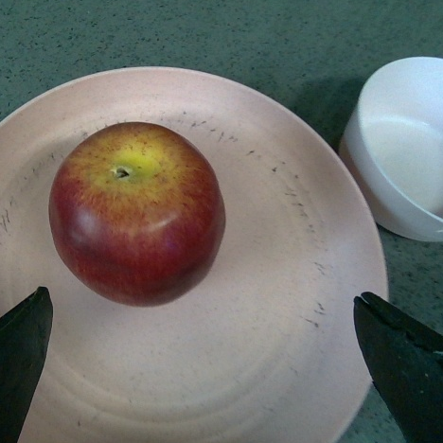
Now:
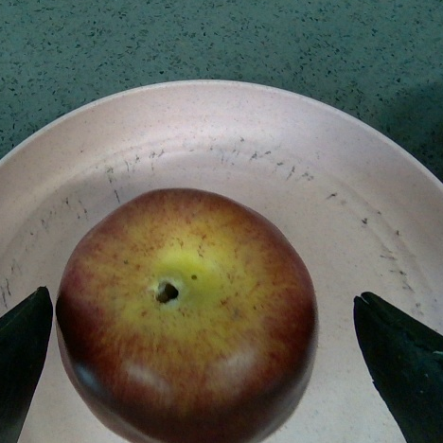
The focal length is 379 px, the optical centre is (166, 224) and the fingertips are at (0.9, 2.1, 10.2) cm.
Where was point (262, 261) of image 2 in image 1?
[180, 154]
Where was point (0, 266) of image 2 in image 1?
[1, 201]
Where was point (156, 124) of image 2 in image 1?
[120, 100]
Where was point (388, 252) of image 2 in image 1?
[291, 190]
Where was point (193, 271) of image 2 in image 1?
[139, 164]
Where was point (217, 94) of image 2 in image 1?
[164, 77]
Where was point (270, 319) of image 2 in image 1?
[183, 184]
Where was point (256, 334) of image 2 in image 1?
[174, 191]
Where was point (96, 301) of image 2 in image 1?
[78, 177]
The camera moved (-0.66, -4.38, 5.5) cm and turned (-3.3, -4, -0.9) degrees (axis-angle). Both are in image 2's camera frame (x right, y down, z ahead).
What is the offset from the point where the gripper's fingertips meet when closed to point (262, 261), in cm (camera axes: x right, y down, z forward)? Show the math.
Match in image 1: (180, 154)
Lens distortion: small
Corrected for the turn = (180, 154) rotated by (3.3, 4, 0.9) degrees = (208, 131)
Parallax in y = 131 - 261 = -130 px
Pixels from centre = 131 - 224 = -93 px
Depth = (focal length * move down - pixels from centre * move ahead) / parallax = (379 * (-4.38) - (-93) * 5.5) / (-130) = (-1660.02 - (-511.5)) / (-130) = -1148.52 / (-130) = 8.8 cm
Right of the camera = (x - centre x) * depth / focal length = (262 - 166) * 8.8 / 379 = 2.2 cm
Down from the camera = (y - centre y) * depth / focal length = (261 - 224) * 8.8 / 379 = 0.9 cm
Offset = (right, down, depth) - fingertips = (2.2, 0.9, 8.8) - (0.9, 2.1, 10.2) = (1.3, -1.2, -1.4) cm
If I closed now, would that point be between the fingertips? maybe
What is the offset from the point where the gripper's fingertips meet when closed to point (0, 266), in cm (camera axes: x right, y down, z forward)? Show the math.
Match in image 1: (1, 201)
Lens distortion: small
Corrected for the turn = (1, 201) rotated by (3.3, 4, 0.9) degrees = (31, 178)
Parallax in y = 178 - 266 = -88 px
Pixels from centre = 178 - 224 = -46 px
Depth = (focal length * move down - pixels from centre * move ahead) / parallax = (379 * (-4.38) - (-46) * 5.5) / (-88) = (-1660.02 - (-253)) / (-88) = -1407.02 / (-88) = 16.0 cm
Right of the camera = (x - centre x) * depth / focal length = (0 - 166) * 16.0 / 379 = -7.0 cm
Down from the camera = (y - centre y) * depth / focal length = (266 - 224) * 16.0 / 379 = 1.8 cm
Offset = (right, down, depth) - fingertips = (-7.0, 1.8, 16.0) - (0.9, 2.1, 10.2) = (-7.9, -0.3, 5.8) cm
If I closed now, would that point be between the fingertips? no
